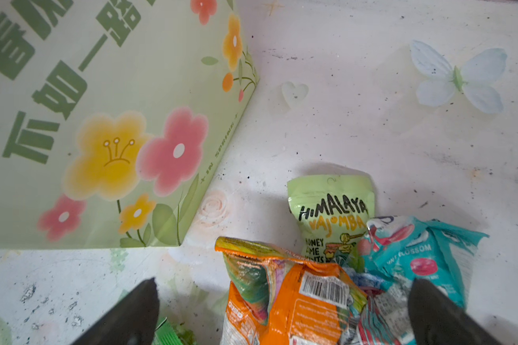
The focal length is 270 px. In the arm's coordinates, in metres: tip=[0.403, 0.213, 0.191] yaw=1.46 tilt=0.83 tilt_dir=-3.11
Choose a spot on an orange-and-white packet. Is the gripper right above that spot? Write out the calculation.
Orange-and-white packet: pixel (293, 310)
Where the gripper would land: (303, 271)
Offset right in the image ≈ -0.007 m
Offset up in the image ≈ -0.022 m
Image right, in the arm's axes = (cos(yaw), sin(yaw)) = (cos(1.46), sin(1.46)) = (0.111, 0.994)
Image up, in the arm's axes = (-sin(yaw), cos(yaw)) = (-0.994, 0.111)
Move = offset right × image right + offset up × image up = -0.007 × (0.111, 0.994) + (-0.022) × (-0.994, 0.111) = (0.021, -0.009) m
New position = tip + move = (0.403, 0.213) + (0.021, -0.009) = (0.424, 0.204) m
Length of the move = √(0.021² + (-0.009)²) = 0.023 m
Lined up (within 0.02 m)? 0.023 ≥ 0.02, so no
